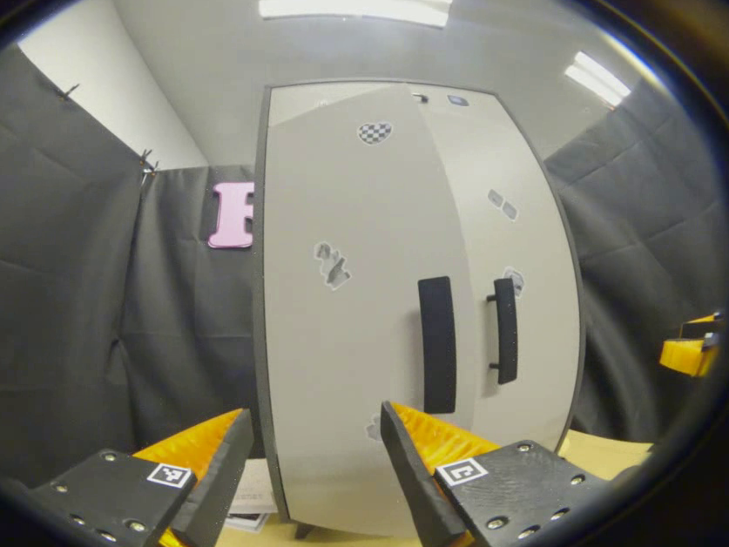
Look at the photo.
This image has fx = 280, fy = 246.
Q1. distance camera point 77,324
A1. 0.205 metres

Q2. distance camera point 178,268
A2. 0.330 metres

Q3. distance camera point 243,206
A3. 0.374 metres

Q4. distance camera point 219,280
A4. 0.347 metres

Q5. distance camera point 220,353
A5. 0.329 metres

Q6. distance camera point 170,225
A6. 0.337 metres

